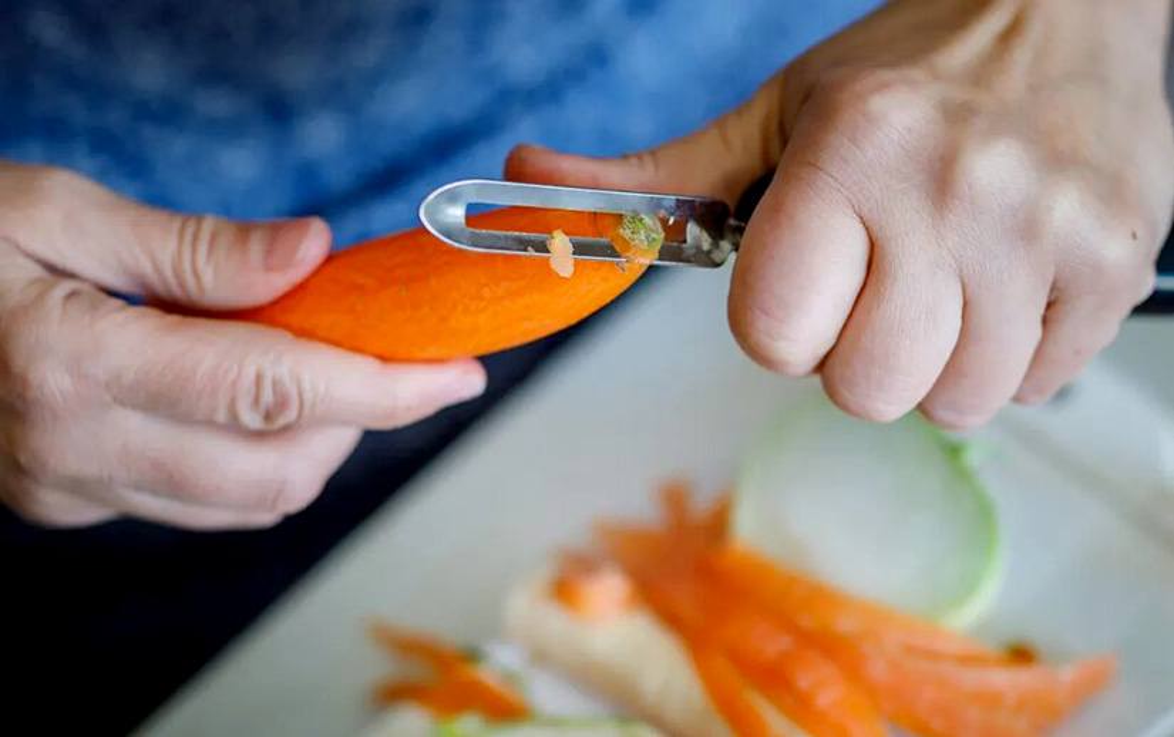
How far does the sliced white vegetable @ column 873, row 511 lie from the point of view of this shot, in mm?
567
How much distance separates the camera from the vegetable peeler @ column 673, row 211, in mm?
419
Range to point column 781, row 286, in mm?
411
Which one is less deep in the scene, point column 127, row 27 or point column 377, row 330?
point column 377, row 330
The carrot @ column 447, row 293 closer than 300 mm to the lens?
no
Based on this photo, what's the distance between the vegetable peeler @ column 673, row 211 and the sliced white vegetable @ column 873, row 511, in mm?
181
